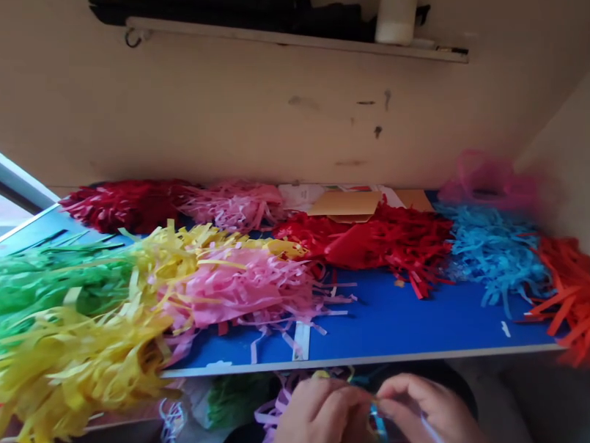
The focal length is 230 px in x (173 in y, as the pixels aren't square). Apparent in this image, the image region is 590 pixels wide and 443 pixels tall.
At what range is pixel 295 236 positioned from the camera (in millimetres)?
494

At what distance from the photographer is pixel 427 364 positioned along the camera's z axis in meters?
0.339

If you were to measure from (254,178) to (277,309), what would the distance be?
51.4 cm

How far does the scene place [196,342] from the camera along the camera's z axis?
37.4 centimetres

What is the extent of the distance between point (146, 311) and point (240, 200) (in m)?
0.326

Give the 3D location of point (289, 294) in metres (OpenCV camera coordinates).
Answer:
(-0.009, 0.164, 0.394)

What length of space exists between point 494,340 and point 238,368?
390mm

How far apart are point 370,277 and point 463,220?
281 mm

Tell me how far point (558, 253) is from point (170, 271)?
0.754 meters

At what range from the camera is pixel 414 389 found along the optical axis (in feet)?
0.606

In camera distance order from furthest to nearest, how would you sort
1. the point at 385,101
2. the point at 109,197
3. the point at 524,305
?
the point at 109,197, the point at 385,101, the point at 524,305

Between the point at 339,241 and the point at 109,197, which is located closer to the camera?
the point at 339,241

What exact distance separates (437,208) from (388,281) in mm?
323

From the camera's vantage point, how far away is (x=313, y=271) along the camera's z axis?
1.465 ft

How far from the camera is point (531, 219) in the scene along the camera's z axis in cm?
48.2

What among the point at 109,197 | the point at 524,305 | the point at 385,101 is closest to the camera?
the point at 524,305

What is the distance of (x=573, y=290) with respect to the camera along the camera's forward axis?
0.288 m

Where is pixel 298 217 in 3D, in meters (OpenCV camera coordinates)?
(0.011, -0.012, 0.564)

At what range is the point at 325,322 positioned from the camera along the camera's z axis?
0.360 meters

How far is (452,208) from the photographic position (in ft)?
1.671

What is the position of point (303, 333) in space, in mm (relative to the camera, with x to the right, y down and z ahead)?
(12, 231, 351)

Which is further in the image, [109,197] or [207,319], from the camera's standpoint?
[109,197]
